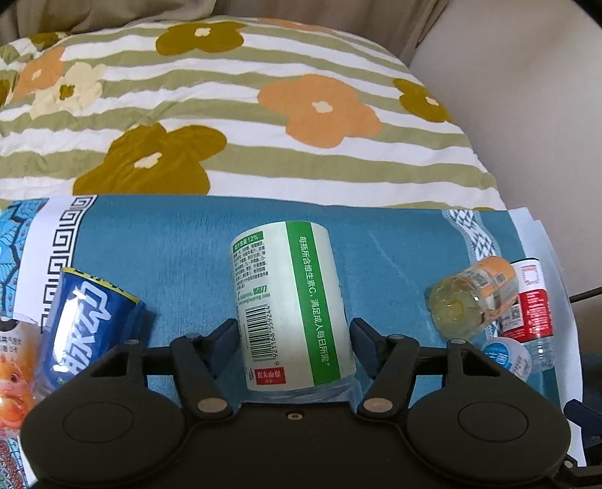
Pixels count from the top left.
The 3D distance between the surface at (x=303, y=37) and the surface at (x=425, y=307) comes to 0.867 meters.
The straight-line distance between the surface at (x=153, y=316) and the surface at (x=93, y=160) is 0.425 meters.
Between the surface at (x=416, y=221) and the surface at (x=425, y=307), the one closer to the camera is the surface at (x=425, y=307).
